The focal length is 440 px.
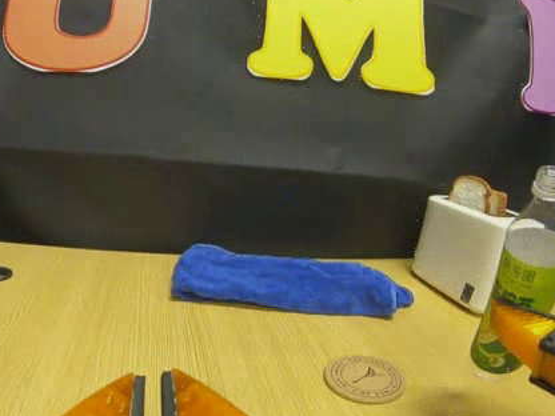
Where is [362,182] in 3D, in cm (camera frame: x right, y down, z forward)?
(15.0, -5.0, 73.6)

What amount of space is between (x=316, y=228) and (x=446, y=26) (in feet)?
1.66

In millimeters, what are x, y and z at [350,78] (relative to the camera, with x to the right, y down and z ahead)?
(137, -249, 705)

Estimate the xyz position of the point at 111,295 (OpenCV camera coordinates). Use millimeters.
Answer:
(-215, 134, 523)

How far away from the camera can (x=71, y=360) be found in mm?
361

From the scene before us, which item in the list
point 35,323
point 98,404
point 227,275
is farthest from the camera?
point 227,275

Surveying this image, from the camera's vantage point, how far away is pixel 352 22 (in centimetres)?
68.5

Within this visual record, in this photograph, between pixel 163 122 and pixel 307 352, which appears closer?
pixel 307 352

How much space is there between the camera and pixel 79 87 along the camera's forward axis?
0.62 m

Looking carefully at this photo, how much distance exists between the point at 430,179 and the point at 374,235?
15.6 cm

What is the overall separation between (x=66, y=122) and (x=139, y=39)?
0.20 metres

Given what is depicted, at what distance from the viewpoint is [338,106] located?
0.71 meters

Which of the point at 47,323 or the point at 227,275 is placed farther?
the point at 227,275

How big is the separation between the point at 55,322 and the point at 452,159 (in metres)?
0.72

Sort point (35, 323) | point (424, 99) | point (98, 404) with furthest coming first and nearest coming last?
point (424, 99) → point (35, 323) → point (98, 404)

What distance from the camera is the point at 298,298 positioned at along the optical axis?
1.872 feet

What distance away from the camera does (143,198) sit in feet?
2.22

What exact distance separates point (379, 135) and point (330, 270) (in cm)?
27.8

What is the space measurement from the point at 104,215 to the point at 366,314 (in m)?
0.46

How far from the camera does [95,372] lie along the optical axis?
354 millimetres

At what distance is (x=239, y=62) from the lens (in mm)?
673

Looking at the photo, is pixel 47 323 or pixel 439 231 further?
pixel 439 231

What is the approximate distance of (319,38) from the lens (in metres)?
0.68
